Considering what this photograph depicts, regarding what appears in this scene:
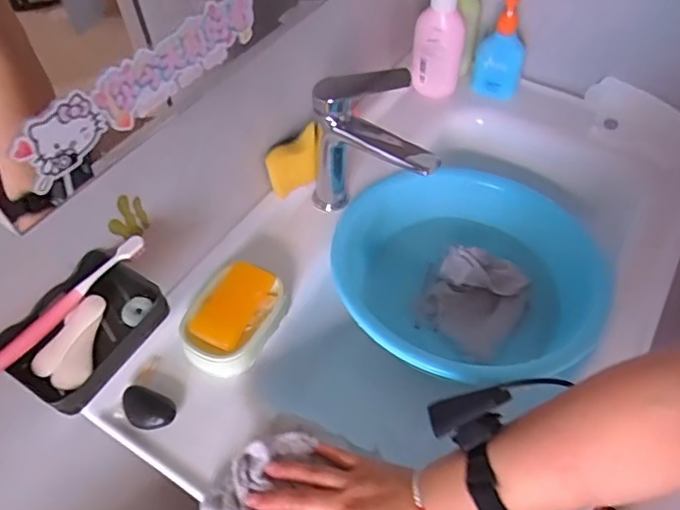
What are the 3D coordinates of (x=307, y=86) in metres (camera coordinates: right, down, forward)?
(-0.044, -0.233, 0.756)

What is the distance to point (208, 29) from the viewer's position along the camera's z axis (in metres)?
0.37

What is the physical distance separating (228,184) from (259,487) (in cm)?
38.9

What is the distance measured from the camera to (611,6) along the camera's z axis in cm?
100.9

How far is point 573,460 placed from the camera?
38.7cm

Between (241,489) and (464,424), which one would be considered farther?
(241,489)

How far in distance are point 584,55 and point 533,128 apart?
14.15 inches

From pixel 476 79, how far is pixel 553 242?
0.36 metres

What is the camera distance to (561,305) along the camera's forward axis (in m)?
0.75

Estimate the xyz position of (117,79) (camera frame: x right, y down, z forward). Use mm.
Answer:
(-130, -103, 323)

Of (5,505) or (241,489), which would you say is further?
(5,505)

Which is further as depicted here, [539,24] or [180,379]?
[539,24]

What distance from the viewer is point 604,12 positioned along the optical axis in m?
1.02

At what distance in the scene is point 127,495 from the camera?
2.989ft

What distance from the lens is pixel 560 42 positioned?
1.14m

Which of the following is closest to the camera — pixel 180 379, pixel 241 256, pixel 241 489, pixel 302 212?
pixel 241 489

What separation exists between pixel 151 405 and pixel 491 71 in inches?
28.75

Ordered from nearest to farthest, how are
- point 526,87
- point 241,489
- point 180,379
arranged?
point 241,489
point 180,379
point 526,87

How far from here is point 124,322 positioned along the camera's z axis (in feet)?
1.70

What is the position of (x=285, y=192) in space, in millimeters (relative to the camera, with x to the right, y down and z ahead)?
(-75, -87, 754)

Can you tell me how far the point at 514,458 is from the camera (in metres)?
0.43

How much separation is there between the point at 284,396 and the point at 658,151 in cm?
68.0

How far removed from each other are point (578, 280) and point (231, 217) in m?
0.49
